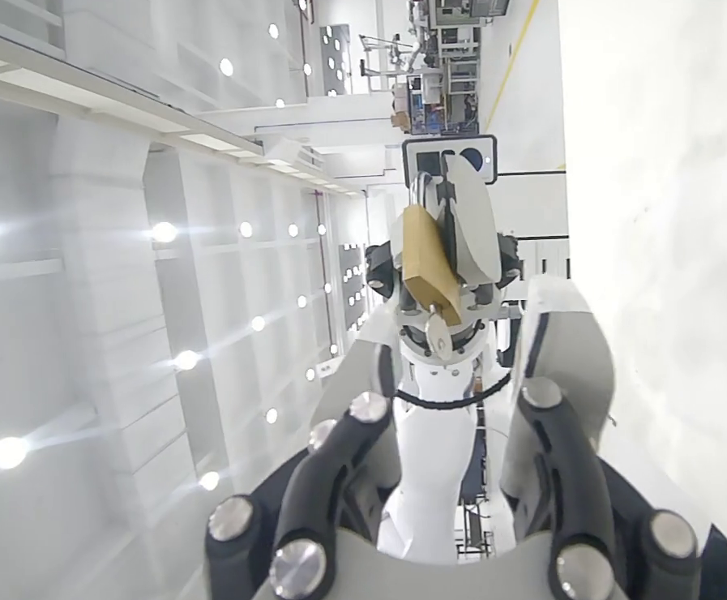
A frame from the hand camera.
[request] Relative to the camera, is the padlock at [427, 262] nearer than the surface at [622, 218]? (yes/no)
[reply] yes
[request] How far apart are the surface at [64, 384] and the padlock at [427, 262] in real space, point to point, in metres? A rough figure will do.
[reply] The distance is about 3.53 metres.
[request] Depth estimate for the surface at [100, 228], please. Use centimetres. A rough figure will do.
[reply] That's 326 centimetres.
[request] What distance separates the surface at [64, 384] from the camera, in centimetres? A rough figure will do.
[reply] Looks like 293 centimetres.
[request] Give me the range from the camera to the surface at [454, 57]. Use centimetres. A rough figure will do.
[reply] The camera is 532 centimetres from the surface at [454, 57].
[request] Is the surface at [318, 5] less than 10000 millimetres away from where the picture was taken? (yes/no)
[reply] yes
